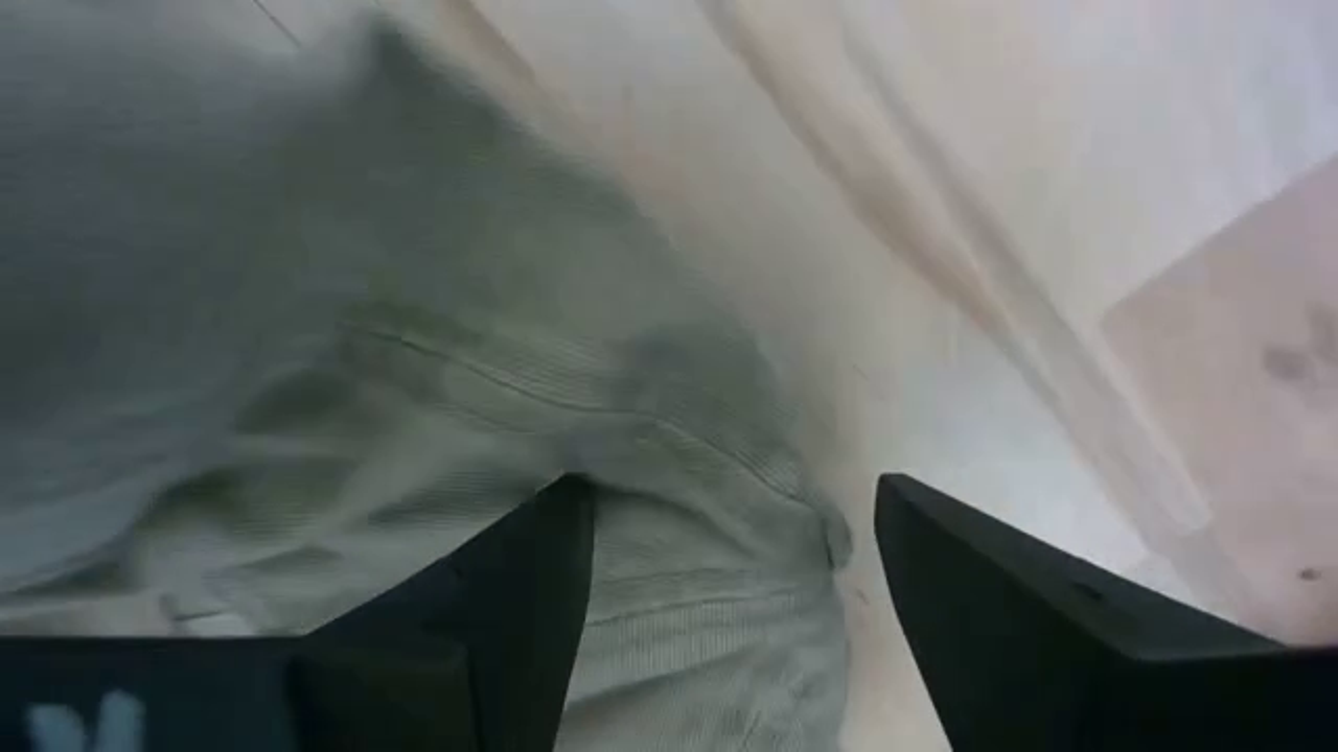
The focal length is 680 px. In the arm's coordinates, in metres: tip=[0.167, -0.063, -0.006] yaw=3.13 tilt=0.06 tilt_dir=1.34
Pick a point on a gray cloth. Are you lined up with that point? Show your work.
Gray cloth: at (626, 546)
Going straight down, the gripper lands at: (734, 466)
Error right in the image ~ -0.019 m
Error up in the image ~ -0.015 m
Image right, in the arm's axes = (cos(yaw), sin(yaw)) = (cos(3.13), sin(3.13)) = (-1.000, 0.012)
Image up, in the arm's axes = (-sin(yaw), cos(yaw)) = (-0.012, -1.000)
Move = error right * image right + error up * image up = -0.019 * (-1.000, 0.012) + (-0.015) * (-0.012, -1.000) = (0.019, 0.015) m
Goal = tip + move = (0.167, -0.063) + (0.019, 0.015) = (0.186, -0.048) m
Length of the move = sqrt(0.019**2 + 0.015**2) = 0.024 m
Lined up (within 0.02 m)? 0.024 >= 0.02, so no
